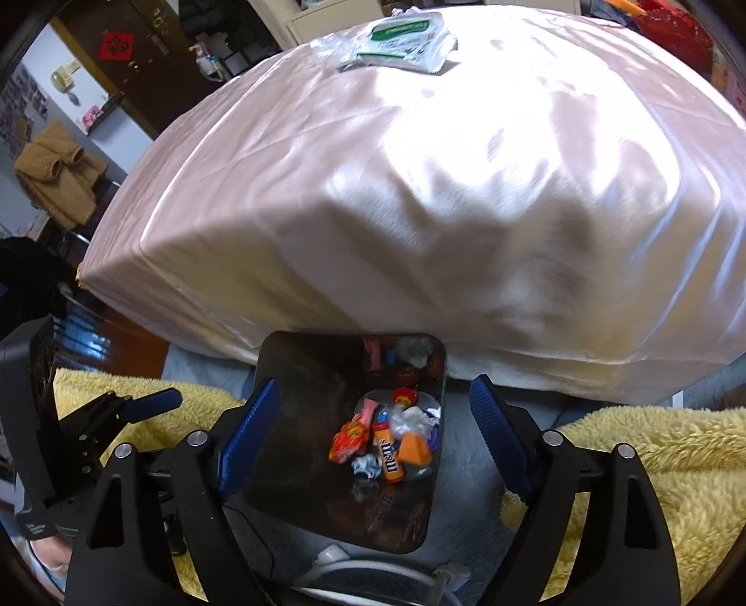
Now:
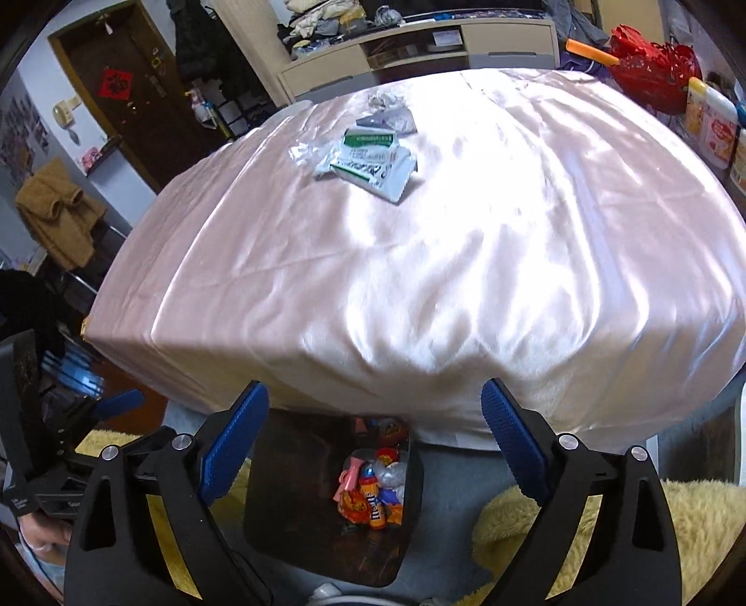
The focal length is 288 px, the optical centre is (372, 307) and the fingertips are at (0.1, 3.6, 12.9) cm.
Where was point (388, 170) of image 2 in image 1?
[426, 46]
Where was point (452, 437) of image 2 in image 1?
[485, 367]
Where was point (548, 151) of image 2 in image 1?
[589, 53]
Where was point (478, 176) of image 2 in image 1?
[522, 61]
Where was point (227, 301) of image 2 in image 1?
[231, 178]
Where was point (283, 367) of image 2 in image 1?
[297, 237]
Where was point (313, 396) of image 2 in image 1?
[330, 298]
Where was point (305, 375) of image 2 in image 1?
[325, 251]
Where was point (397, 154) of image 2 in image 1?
[435, 33]
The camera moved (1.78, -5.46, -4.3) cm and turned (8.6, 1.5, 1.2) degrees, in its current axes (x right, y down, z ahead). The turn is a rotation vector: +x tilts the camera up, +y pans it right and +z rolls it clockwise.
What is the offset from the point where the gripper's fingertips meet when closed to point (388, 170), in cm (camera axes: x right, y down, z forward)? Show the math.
Same point in image 1: (426, 46)
Lens distortion: too large to triangulate
Depth ≈ 20.6 cm
Right of the camera ≈ 1.3 cm
Down from the camera ≈ -10.6 cm
Offset = (right, down, depth) − fingertips = (1.3, -10.6, 20.6) − (0.1, 3.6, 12.9) = (1.2, -14.2, 7.7) cm
Would the fingertips close on that exact spot? no
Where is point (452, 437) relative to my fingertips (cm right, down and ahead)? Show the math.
Same point in image 1: (485, 367)
Lens distortion: noticeable, but triangulation still works here
Without the rotation = (485, 367) rotated by (-8.6, -1.5, -1.2) degrees = (483, 411)
Parallax in x = 483 − 452 = 31 px
Pixels from centre = 483 − 372 = 111 px
Depth = (focal length × move right − pixels from centre × move ahead) ÷ parallax = (288 × 1.78 − 111 × (-4.3)) ÷ 31 = (512.64 − (-477.3)) ÷ 31 = 989.94 ÷ 31 = 31.9 cm
Right of the camera ≈ 9.8 cm
Down from the camera ≈ 16.0 cm
Offset = (right, down, depth) − fingertips = (9.8, 16.0, 31.9) − (0.1, 3.6, 12.9) = (9.7, 12.4, 19.0) cm
Would the fingertips close on that exact spot? no
